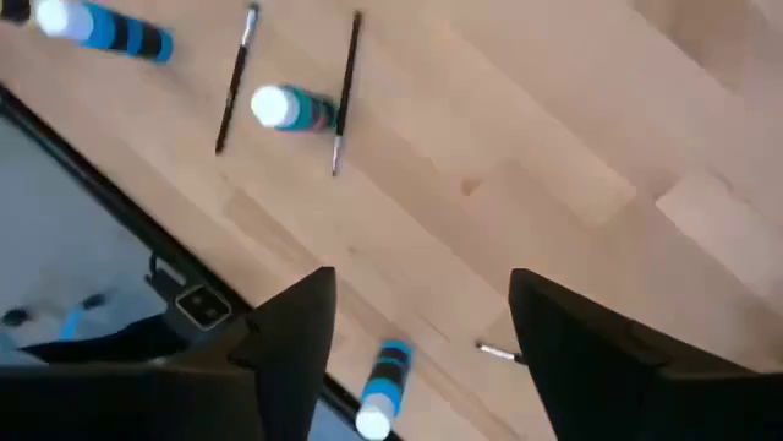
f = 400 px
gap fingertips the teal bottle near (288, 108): 0.20 metres
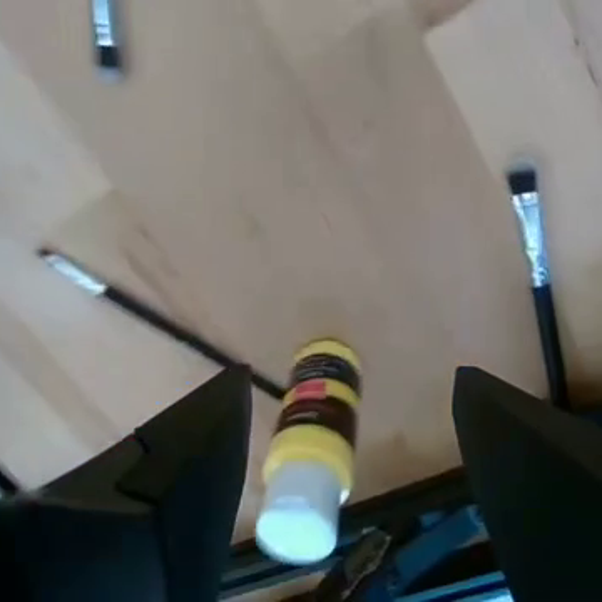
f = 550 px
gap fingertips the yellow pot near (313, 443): 0.10 metres
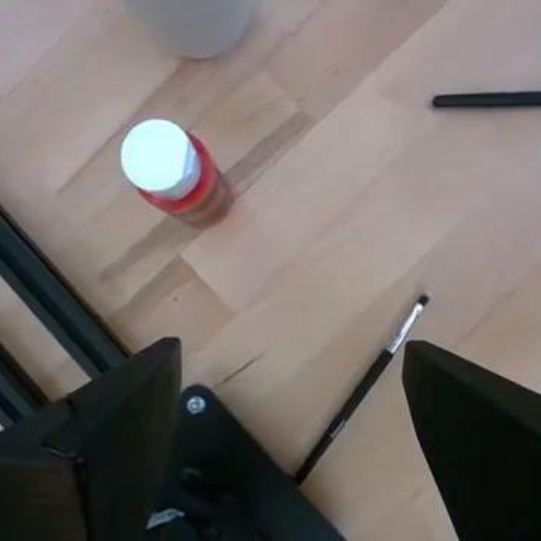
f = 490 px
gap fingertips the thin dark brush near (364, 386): 0.17 metres
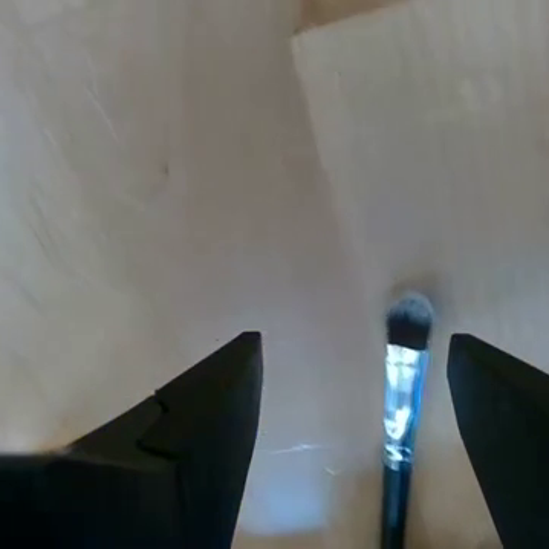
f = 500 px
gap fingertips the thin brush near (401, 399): 0.03 metres
